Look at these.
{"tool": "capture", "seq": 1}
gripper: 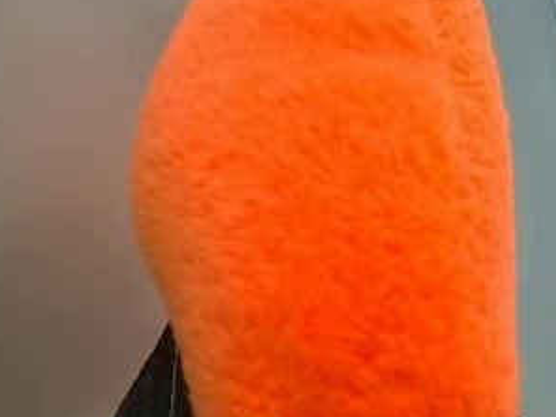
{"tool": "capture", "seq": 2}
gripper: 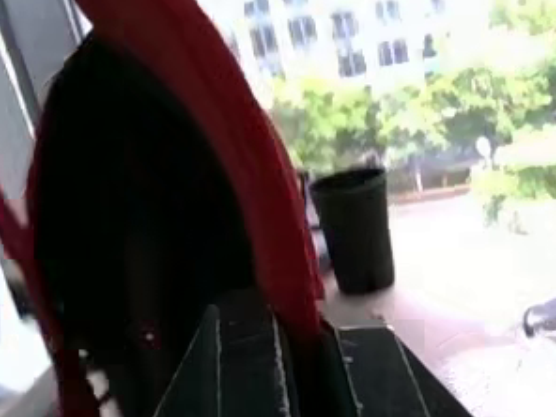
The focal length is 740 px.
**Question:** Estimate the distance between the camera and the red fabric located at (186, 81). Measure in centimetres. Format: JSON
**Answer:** {"value_cm": 11.9}

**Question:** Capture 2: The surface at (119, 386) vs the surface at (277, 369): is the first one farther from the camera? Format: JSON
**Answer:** {"value": true}

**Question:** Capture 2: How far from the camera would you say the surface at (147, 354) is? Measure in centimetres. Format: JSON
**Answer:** {"value_cm": 16.8}

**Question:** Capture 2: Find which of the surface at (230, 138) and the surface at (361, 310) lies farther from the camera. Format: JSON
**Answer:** {"value": "surface at (361, 310)"}

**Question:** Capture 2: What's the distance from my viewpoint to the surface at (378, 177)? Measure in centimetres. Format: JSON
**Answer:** {"value_cm": 70.5}

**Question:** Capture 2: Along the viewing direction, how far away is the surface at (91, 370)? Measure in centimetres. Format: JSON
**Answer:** {"value_cm": 18.7}

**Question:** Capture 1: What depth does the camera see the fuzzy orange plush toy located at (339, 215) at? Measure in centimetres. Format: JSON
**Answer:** {"value_cm": 6.1}

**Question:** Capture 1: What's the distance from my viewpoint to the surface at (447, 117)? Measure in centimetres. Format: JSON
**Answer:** {"value_cm": 6.6}

